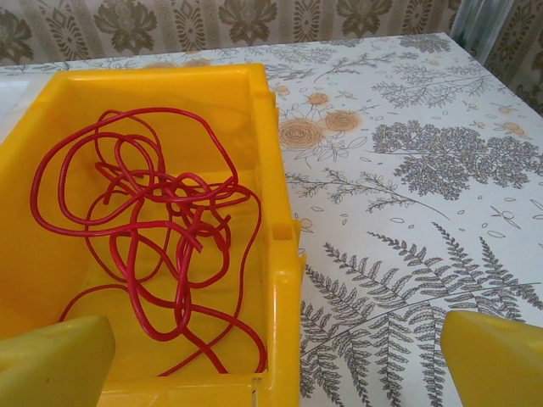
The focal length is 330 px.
From where the camera sits, does the spot at pixel (101, 64) lie nearer than the spot at pixel (225, 244)? Nope.
How far does the camera sit from the spot at pixel (281, 254) in inches? Approx. 4.2 inches.
From the camera, how far is the yellow bin at (280, 220) in inches? If it isn't there, say "None". Approx. 4.6 inches.
